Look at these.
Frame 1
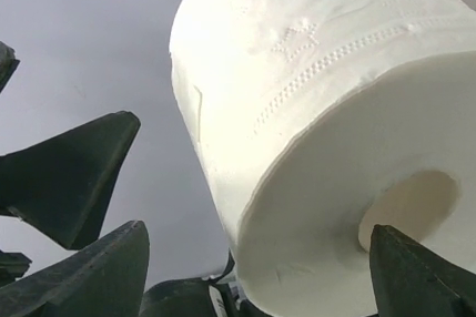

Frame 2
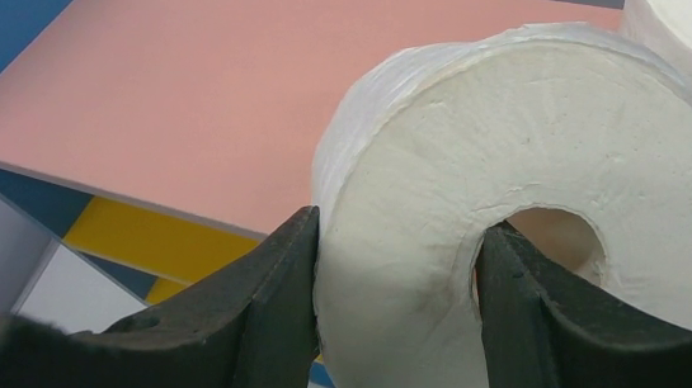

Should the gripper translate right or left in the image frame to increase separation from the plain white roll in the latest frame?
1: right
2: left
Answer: 2
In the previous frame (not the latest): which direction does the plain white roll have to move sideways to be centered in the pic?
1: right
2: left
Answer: 2
